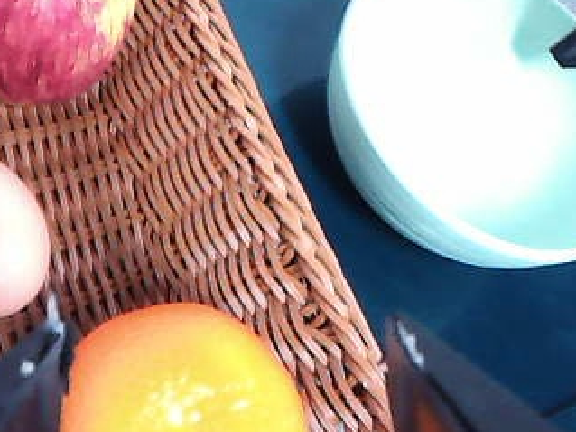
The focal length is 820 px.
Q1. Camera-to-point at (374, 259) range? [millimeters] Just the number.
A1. 351

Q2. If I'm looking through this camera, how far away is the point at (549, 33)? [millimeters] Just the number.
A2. 374

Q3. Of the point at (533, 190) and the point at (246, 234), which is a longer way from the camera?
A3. point at (533, 190)

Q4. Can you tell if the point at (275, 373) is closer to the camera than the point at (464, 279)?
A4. Yes

